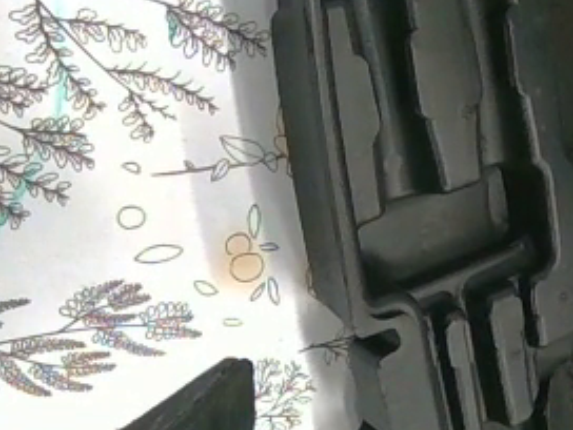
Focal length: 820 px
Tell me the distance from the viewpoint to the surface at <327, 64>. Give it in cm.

Looks like 18.1 centimetres.

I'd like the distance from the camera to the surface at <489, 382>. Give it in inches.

Somewhere near 8.8 inches.

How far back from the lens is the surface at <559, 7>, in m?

Around 0.220 metres.

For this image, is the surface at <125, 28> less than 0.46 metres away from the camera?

Yes

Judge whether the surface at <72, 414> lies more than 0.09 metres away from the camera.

Yes

